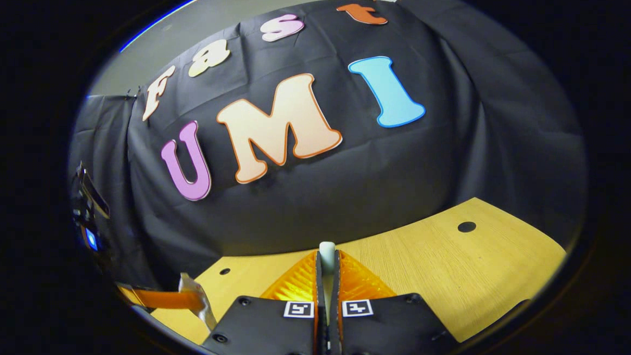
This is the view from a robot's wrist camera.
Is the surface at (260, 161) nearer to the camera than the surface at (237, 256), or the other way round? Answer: the surface at (260, 161)
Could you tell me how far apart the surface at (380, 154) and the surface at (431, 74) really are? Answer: ~40.2 centimeters
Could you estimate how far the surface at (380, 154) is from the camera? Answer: ~47.8 centimeters
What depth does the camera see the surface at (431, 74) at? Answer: ~40.0 centimeters
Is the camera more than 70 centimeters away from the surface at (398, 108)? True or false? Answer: false
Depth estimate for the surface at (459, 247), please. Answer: ~24.8 centimeters
